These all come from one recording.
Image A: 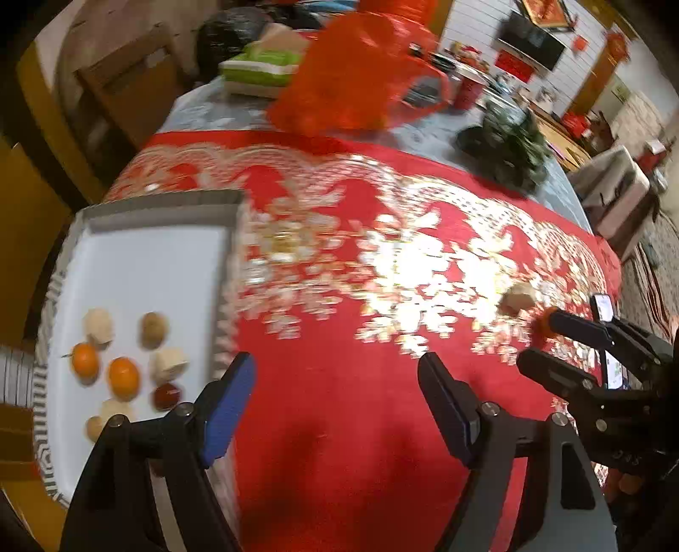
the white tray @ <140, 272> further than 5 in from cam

yes

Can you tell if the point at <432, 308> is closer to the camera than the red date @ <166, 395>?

no

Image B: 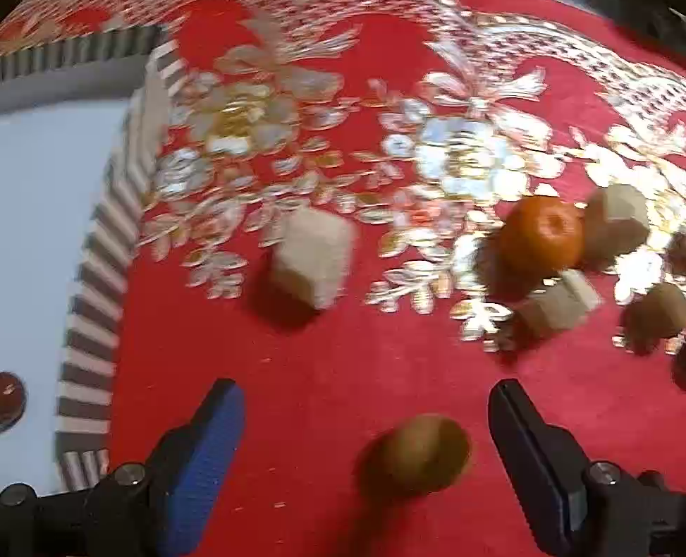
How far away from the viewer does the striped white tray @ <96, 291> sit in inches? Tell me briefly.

Maybe 5.3 in.

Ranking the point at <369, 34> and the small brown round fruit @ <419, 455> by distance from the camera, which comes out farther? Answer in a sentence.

The point at <369, 34>, it's more distant.

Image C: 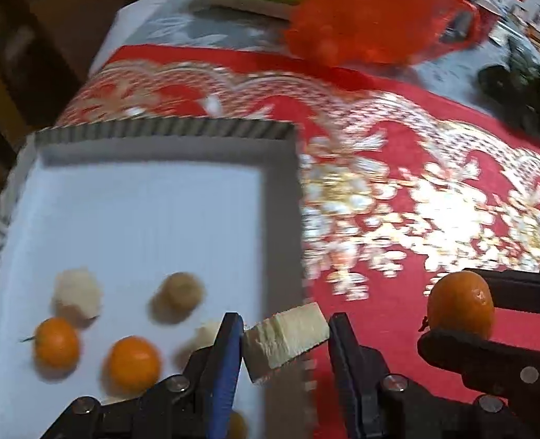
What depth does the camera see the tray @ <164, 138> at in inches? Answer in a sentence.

The depth is 9.1 in.

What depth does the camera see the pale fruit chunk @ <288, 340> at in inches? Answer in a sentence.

That's 3.9 in.

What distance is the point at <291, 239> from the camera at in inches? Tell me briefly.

7.9 in.

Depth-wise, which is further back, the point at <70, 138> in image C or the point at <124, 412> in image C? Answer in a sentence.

It's the point at <70, 138> in image C.

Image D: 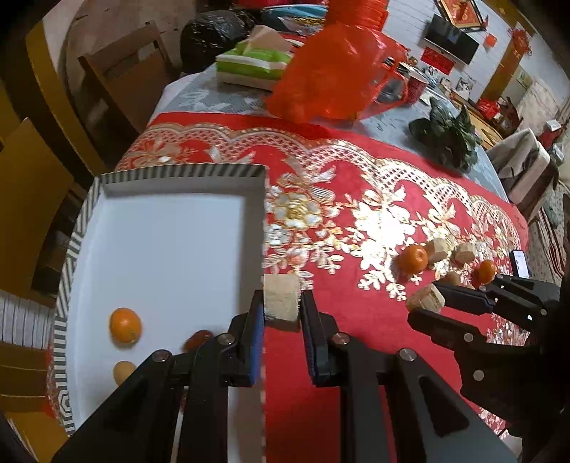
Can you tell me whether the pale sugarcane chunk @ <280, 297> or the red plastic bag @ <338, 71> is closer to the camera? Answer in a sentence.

The pale sugarcane chunk sits closer.

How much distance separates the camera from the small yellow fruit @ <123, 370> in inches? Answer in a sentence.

It's 5.1 in away.

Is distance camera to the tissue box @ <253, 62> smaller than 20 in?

yes

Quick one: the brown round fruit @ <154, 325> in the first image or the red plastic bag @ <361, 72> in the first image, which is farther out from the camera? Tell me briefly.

Looks like the red plastic bag.

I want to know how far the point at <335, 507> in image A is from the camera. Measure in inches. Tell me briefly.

Estimated at 5.7 in.

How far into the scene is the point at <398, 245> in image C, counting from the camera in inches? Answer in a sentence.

It's about 8.8 in away.

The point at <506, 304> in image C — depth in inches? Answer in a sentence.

The depth is 4.5 in.

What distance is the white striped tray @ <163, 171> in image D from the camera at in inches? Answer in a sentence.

The depth is 8.3 in.

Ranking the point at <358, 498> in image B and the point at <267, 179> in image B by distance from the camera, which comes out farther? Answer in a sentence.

The point at <267, 179> in image B lies farther out.

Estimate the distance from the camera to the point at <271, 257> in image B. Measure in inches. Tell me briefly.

Roughly 6.6 in.

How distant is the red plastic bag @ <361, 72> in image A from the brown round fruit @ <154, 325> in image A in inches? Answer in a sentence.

My estimate is 12.1 in.

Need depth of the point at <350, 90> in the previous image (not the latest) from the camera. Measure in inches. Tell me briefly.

Approximately 12.0 in.

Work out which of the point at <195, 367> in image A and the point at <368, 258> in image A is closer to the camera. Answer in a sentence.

The point at <195, 367> in image A sits closer.

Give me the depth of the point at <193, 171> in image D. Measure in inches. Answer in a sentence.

It's roughly 8.5 in from the lens.

